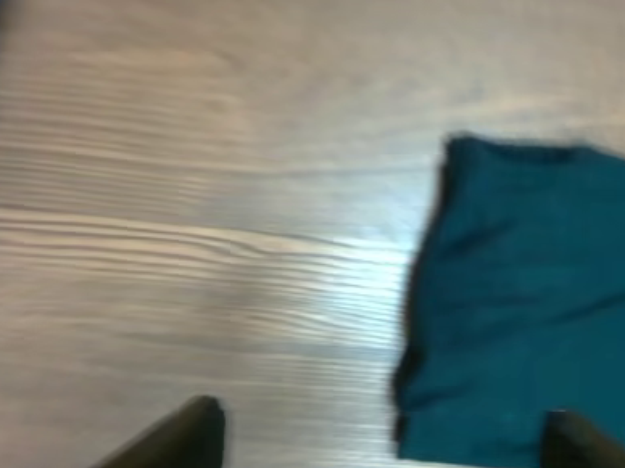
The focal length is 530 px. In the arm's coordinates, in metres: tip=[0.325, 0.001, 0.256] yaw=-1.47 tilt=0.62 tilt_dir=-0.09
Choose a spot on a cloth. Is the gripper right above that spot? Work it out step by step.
Cloth: at (543, 299)
Where the gripper would land: (332, 346)
Error right in the image ~ 0.132 m
Error up in the image ~ 0.032 m
Image right, in the arm's axes = (cos(yaw), sin(yaw)) = (cos(-1.47), sin(-1.47)) = (0.101, -0.995)
Image up, in the arm's axes = (-sin(yaw), cos(yaw)) = (0.995, 0.101)
Move = error right * image right + error up * image up = 0.132 * (0.101, -0.995) + 0.032 * (0.995, 0.101) = (0.045, -0.128) m
Goal = tip + move = (0.325, 0.001) + (0.045, -0.128) = (0.370, -0.127) m
Distance to move = sqrt(0.045**2 + (-0.128)**2) = 0.136 m
Lined up (within 0.02 m)? 0.136 >= 0.02, so no
